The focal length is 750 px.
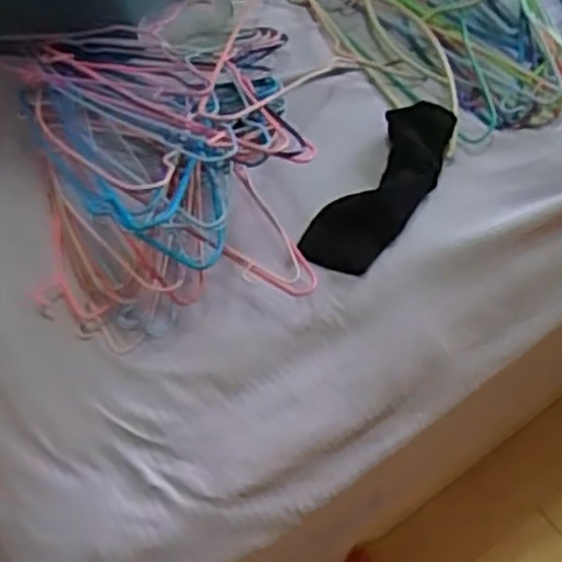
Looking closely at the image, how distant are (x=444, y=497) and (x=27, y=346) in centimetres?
73.7

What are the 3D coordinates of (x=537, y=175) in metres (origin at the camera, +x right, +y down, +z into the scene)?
(0.282, -0.115, 0.837)

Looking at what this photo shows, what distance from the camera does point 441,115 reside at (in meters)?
0.87

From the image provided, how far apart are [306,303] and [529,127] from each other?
0.34m

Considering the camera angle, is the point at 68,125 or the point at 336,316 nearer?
the point at 336,316

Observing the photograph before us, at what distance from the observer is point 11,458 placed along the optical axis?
0.76m

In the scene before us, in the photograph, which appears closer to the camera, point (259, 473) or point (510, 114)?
point (259, 473)

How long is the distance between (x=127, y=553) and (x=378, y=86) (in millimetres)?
616

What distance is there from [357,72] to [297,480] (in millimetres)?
513

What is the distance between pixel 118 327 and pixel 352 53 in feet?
1.48

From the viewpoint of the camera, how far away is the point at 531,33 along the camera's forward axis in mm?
937

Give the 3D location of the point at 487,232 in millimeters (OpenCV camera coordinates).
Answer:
(220, -51, 804)

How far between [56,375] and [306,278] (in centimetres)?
28.2

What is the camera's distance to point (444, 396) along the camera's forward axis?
2.558ft

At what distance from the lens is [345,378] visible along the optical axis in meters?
0.74

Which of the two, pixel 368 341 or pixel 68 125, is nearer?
pixel 368 341

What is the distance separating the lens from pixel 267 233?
86.9cm

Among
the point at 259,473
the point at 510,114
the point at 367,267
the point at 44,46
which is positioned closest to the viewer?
the point at 259,473

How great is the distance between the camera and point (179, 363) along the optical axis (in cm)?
76.4

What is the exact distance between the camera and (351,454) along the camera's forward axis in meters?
0.75

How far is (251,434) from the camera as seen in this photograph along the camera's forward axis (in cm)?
72.5

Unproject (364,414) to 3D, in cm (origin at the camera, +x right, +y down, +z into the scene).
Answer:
(8.3, 13.3, 73.9)

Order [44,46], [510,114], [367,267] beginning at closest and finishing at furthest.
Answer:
[367,267] → [510,114] → [44,46]
